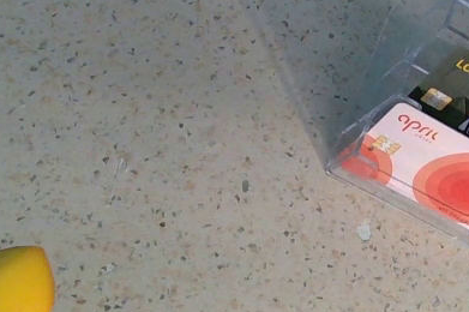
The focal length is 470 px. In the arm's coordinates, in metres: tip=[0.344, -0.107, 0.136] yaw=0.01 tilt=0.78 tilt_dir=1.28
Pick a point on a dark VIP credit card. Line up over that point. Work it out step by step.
Dark VIP credit card: pixel (468, 93)
Going straight down, the gripper lands at: (203, 249)
Offset right in the image: about 0.100 m
Offset up in the image: about 0.065 m
Image right, in the arm's axes = (cos(yaw), sin(yaw)) = (cos(0.01), sin(0.01)) = (1.000, 0.010)
Image up, in the arm's axes = (-sin(yaw), cos(yaw)) = (-0.010, 1.000)
Move = offset right * image right + offset up * image up = 0.100 * (1.000, 0.010) + 0.065 * (-0.010, 1.000) = (0.099, 0.066) m
Goal = tip + move = (0.344, -0.107) + (0.099, 0.066) = (0.443, -0.041) m
Distance to move = sqrt(0.099^2 + 0.066^2) = 0.119 m
Lined up already (within 0.02 m)? 0.119 >= 0.02, so no
